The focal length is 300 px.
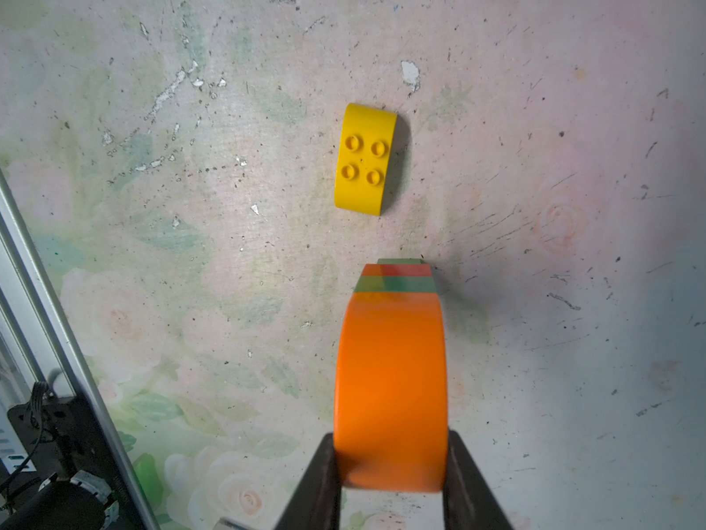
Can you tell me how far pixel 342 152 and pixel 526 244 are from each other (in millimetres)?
144

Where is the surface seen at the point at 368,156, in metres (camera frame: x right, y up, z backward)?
(0.011, 0.064, -0.192)

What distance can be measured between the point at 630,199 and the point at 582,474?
0.23 m

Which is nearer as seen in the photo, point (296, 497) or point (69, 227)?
point (296, 497)

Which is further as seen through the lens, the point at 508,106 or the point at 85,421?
the point at 85,421

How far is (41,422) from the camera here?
0.29 m

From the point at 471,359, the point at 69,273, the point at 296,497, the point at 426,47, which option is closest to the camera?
the point at 296,497

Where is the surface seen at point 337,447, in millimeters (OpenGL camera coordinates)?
(-4, -48, -84)

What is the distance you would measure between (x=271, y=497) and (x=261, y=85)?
342 millimetres

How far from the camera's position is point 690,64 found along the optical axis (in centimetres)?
16.8

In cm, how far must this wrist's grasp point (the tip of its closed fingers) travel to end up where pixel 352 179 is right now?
14.6

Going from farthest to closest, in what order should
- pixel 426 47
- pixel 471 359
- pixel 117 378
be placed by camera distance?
pixel 117 378, pixel 471 359, pixel 426 47

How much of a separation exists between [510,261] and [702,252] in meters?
0.14

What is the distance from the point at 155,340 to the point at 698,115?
430 millimetres

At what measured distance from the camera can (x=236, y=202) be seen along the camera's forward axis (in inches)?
9.12

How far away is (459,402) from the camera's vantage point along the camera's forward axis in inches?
9.76

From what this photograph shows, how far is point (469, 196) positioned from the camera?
20.6 cm

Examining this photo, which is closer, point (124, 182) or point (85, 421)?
point (124, 182)

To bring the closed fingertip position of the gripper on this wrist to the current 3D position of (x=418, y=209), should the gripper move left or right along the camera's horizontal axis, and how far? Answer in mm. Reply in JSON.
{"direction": "right", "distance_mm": 38}

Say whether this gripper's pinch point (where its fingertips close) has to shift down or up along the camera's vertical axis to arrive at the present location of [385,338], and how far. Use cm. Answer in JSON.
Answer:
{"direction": "up", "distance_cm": 3.2}

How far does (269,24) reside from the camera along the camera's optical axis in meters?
0.20

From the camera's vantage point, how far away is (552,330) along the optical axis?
221mm

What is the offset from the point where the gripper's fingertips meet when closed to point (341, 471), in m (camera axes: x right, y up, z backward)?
(-0.014, -0.002, 0.008)

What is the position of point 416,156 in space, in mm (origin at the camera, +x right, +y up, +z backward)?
(45, 70, -205)

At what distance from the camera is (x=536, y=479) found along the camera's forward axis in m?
0.26

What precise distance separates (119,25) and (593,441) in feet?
1.52

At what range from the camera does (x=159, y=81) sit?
21.8 cm
